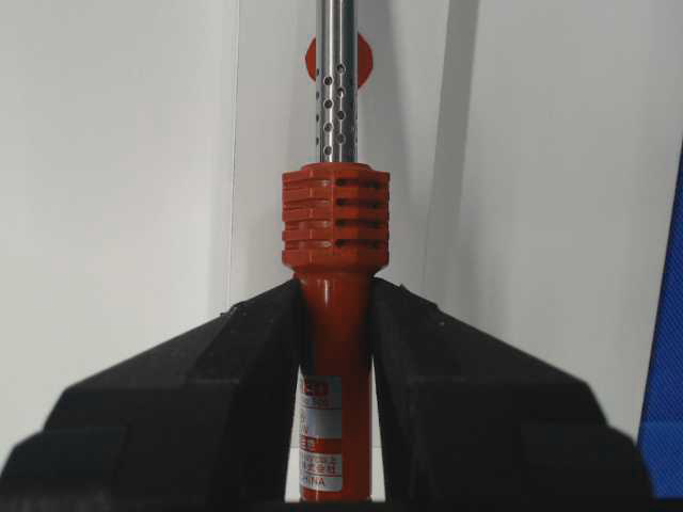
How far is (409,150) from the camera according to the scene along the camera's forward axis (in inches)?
7.74

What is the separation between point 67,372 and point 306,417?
0.096 metres

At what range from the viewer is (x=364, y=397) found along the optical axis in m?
0.153

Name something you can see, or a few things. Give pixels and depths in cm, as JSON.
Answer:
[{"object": "soldering iron", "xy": [333, 219], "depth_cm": 14.7}]

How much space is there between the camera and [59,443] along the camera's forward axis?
7.1cm

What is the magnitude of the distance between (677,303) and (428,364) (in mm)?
171

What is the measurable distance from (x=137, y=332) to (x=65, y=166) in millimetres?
53

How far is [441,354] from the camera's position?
0.094m

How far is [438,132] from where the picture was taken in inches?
8.04

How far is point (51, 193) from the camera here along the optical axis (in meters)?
0.197

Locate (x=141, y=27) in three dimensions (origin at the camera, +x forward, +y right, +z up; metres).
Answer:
(0.186, -0.052, 0.064)

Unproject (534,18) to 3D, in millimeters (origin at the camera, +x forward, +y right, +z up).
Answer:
(200, 57, 72)

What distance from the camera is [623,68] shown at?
206 millimetres

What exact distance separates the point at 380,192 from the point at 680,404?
0.497 feet

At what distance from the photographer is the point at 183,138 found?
193mm
